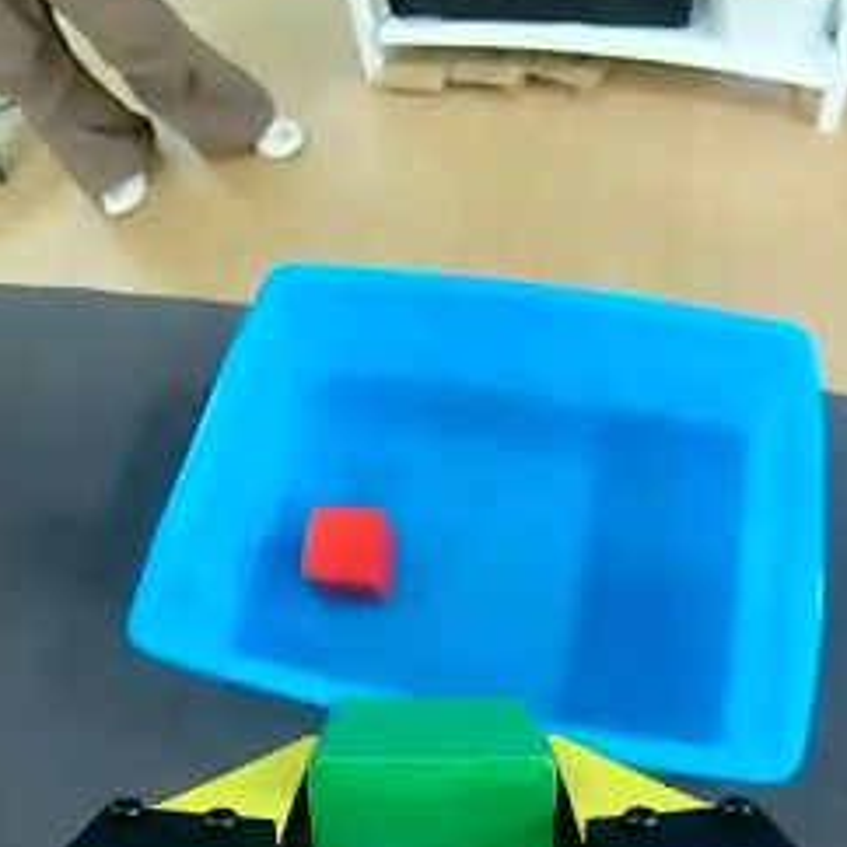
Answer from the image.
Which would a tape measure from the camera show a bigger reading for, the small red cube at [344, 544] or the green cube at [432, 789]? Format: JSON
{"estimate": "the small red cube"}

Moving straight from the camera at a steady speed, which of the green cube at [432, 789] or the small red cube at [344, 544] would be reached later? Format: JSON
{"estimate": "the small red cube"}

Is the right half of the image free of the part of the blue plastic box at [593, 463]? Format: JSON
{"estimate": "no"}

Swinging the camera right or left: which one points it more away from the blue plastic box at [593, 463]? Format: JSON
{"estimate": "left"}

